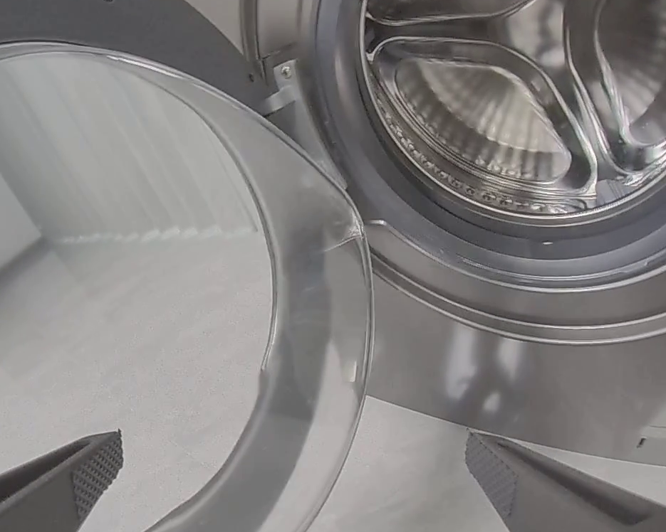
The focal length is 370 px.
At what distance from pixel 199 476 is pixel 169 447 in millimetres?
120

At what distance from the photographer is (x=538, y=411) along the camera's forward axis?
0.40 m

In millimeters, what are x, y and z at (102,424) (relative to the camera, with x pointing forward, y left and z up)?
(771, 561, -405)

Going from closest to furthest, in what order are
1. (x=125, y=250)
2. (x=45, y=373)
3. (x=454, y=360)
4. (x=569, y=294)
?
(x=569, y=294)
(x=454, y=360)
(x=45, y=373)
(x=125, y=250)

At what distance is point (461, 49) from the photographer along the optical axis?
45.6 centimetres

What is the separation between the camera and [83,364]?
1.03 m

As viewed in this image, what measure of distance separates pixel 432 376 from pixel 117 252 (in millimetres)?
1868

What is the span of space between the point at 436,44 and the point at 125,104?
1.20 metres

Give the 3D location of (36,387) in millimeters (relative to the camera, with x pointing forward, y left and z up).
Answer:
(992, 996, -434)

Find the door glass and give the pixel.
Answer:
(58, 304)

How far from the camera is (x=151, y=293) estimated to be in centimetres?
126.6

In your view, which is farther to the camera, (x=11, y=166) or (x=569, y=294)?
(x=11, y=166)

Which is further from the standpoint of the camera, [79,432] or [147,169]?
[147,169]

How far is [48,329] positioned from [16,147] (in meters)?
1.45

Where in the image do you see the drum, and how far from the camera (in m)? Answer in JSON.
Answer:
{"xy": [535, 31], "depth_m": 0.390}

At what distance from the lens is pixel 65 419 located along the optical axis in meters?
0.82

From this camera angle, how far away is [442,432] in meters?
0.53

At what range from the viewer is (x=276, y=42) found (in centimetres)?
27.8

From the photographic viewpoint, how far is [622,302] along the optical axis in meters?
0.24
